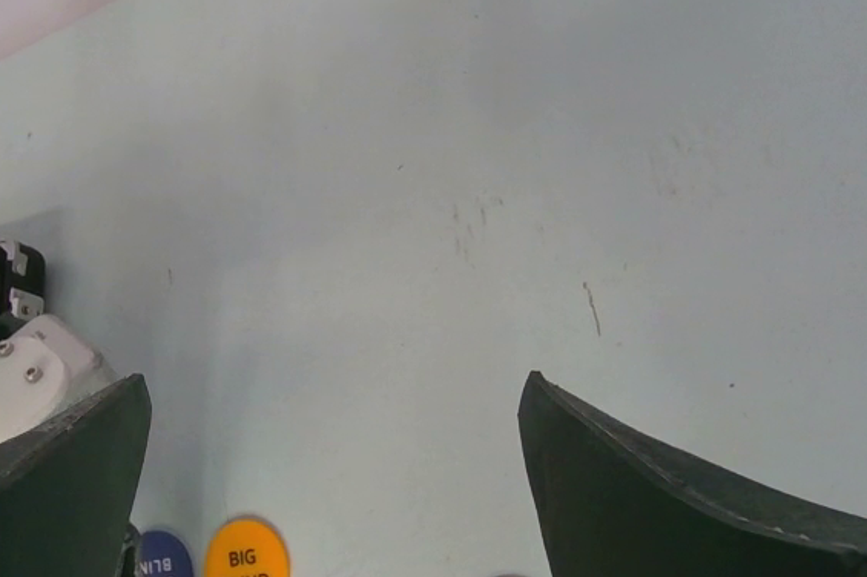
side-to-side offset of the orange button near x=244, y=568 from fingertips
Left 0.045 meters
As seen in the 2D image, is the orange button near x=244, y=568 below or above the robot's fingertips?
Below
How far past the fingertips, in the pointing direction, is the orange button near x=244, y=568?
Around 0.029 meters
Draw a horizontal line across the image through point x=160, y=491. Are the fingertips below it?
No
